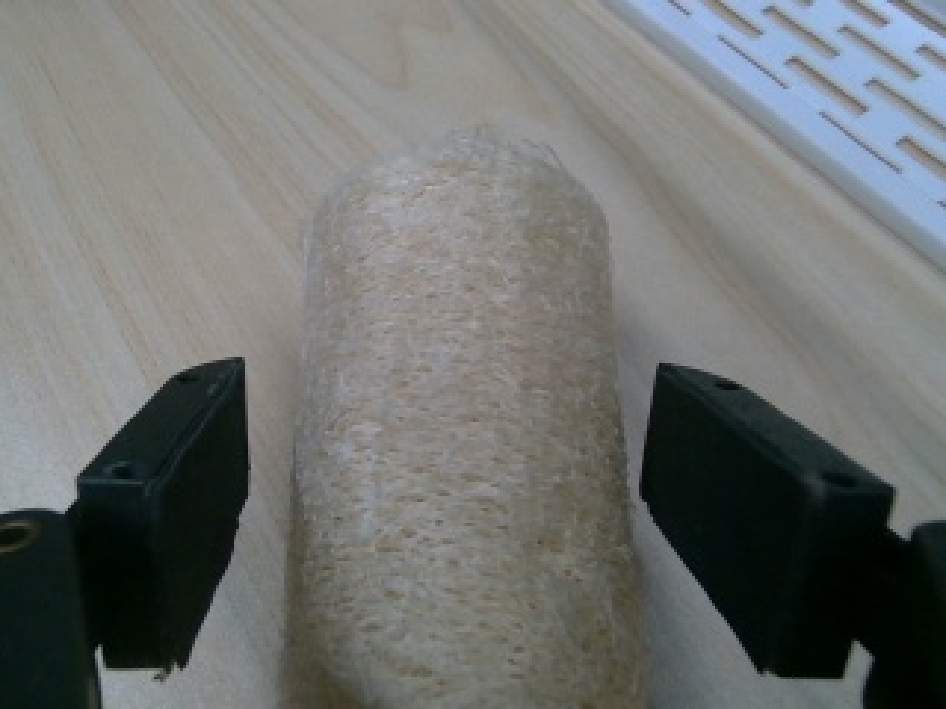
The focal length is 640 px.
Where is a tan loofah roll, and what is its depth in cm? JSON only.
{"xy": [465, 601], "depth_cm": 6.8}
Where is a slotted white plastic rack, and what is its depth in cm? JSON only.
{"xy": [861, 78], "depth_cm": 15.4}
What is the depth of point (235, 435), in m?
0.091
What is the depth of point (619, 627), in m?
0.075
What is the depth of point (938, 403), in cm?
12.2
